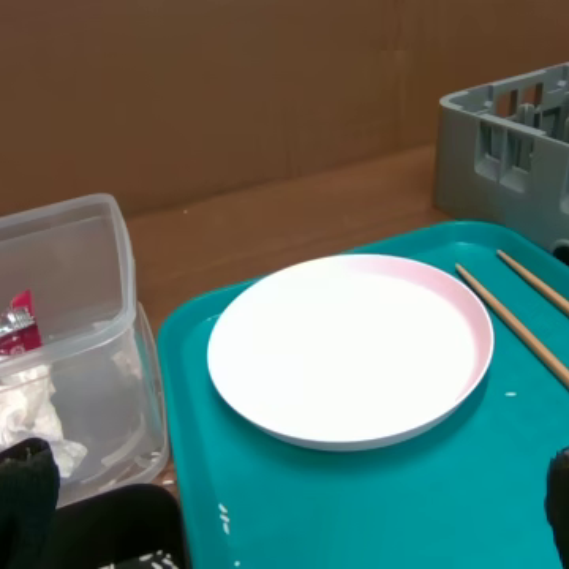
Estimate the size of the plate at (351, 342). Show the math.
Physical size ~ 18.4 cm
Edges: (207, 352), (492, 352)
Apparent size = 492 - 207 = 285 px
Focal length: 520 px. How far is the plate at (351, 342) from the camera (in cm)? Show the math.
Distance from the camera = focal length * physical size / apparent size = 520 * 18.4 / 285 = 33.6 cm
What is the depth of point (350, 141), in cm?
63.0
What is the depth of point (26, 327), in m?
0.320
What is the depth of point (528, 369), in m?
0.320
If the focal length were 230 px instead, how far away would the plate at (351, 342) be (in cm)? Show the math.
Distance from the camera = focal length * physical size / apparent size = 230 * 18.4 / 285 = 14.8 cm
